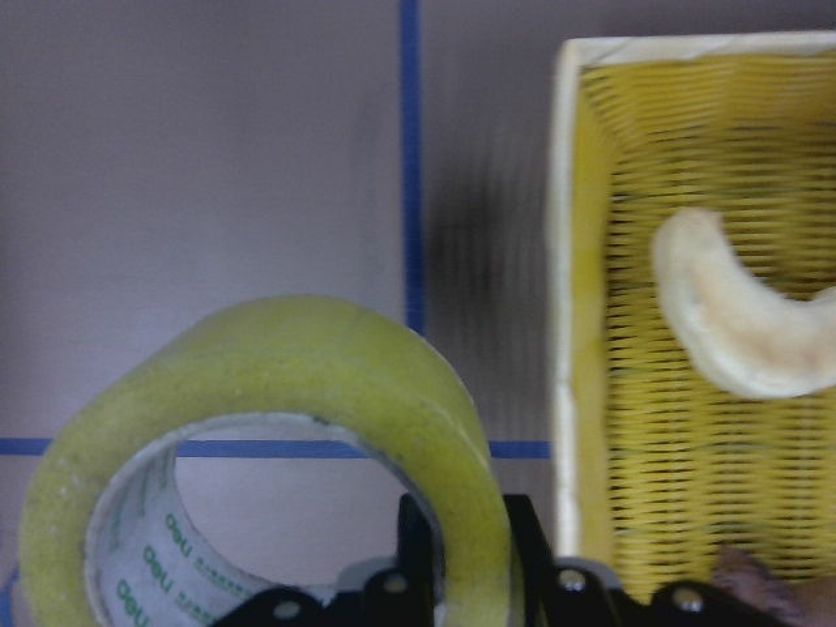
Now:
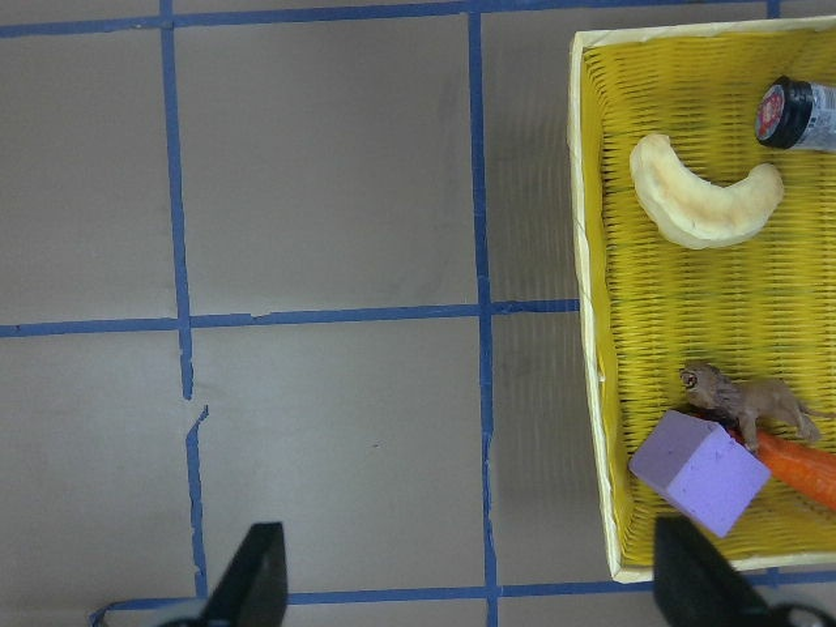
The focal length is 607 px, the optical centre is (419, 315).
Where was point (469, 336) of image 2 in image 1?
[395, 487]
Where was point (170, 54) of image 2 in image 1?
out of view
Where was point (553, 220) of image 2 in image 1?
[526, 324]
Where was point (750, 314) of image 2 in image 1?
[821, 477]
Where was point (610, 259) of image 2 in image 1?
[612, 390]
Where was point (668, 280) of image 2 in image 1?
[700, 423]
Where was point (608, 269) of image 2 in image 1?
[607, 405]
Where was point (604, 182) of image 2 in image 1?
[609, 272]
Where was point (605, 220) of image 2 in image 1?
[608, 331]
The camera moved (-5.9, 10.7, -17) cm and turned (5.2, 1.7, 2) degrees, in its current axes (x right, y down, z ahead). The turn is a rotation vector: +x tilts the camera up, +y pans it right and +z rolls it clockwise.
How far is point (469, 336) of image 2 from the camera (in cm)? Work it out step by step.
Match in image 1: (395, 487)
Lens distortion: small
Corrected for the turn = (395, 487) rotated by (-5.2, -1.7, -2) degrees = (383, 550)
Shift in y = 550 - 336 = 214 px
Pixels from centre = 550 - 315 = 235 px
Depth = (focal length * move down - pixels from centre * move ahead) / shift = (607 * 10.7 - 235 * (-17)) / 214 = (6494.9 - (-3995)) / 214 = 10489.9 / 214 = 49.0 cm
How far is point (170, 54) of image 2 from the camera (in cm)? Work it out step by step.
Match in image 1: out of view, so can't triangulate
Depth by eye ~ 47.3 cm
